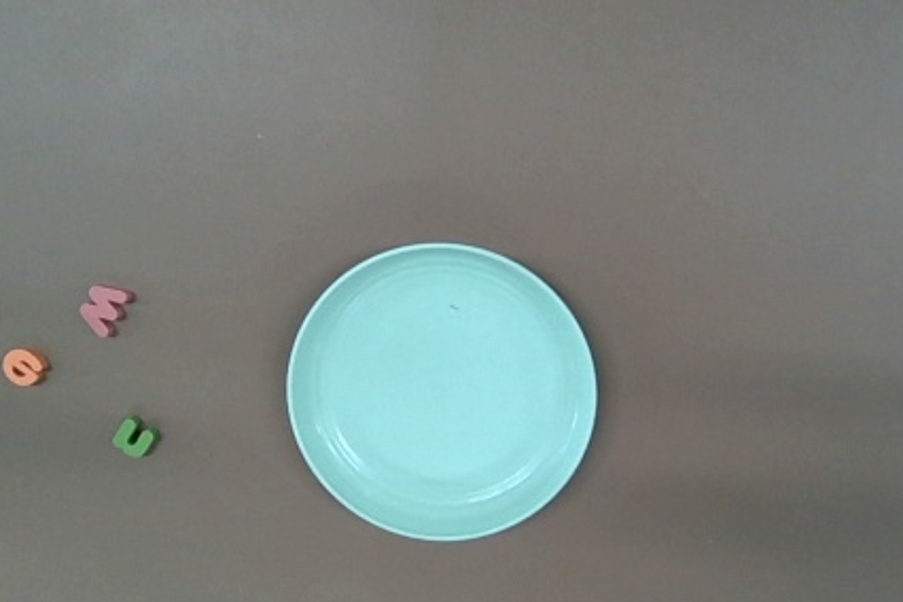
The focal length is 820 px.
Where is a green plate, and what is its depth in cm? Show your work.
Location: (441, 391)
Edge pixels: (287, 393), (598, 393)
Apparent size = 598 - 287 = 311 px
Actual size ≈ 20.0 cm
Distance from the camera = focal length × actual size / apparent size = 820 × 20.0 / 311 = 52.7 cm
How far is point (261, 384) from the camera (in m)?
0.556
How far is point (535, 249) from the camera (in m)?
0.525
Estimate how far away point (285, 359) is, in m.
0.551
